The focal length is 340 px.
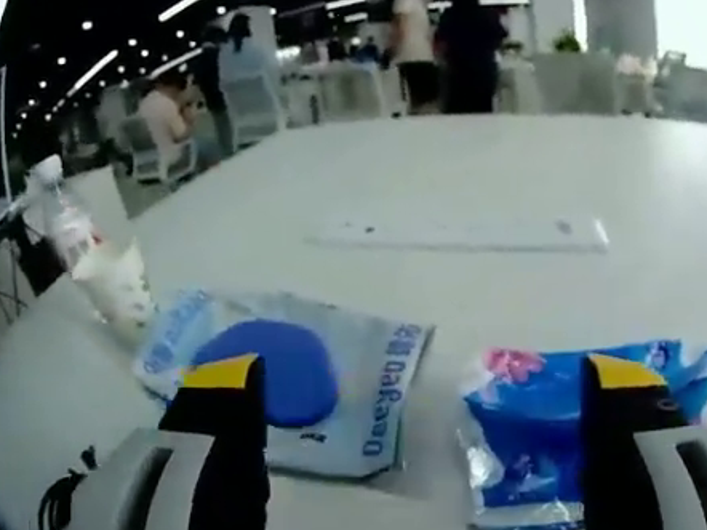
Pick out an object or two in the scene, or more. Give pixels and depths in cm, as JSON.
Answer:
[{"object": "flat white strip", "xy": [463, 232], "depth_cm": 31.2}, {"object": "pale packet", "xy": [367, 389], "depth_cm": 17.9}, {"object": "pouch", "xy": [543, 421], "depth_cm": 11.3}]

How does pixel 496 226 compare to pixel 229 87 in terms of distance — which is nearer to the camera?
pixel 496 226

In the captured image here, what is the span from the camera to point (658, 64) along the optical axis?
143.0cm

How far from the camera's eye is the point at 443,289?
0.253m

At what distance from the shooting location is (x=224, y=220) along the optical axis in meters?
0.460

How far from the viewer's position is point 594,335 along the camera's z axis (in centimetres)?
17.5

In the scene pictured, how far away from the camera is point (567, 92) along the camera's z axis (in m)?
1.247

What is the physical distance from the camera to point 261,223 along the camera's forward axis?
42.5 centimetres

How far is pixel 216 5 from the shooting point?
3.964 meters

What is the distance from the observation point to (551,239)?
0.268 m

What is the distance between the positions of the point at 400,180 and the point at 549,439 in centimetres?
39.3

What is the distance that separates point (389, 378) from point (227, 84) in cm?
257.2

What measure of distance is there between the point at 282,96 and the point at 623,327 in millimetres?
2441

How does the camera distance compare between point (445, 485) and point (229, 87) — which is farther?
point (229, 87)

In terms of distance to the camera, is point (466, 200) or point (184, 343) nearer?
point (184, 343)

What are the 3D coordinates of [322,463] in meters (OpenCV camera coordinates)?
(-0.020, 0.100, 0.150)

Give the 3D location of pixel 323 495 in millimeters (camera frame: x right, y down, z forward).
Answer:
(-21, 117, 143)

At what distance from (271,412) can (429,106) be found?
253.6cm
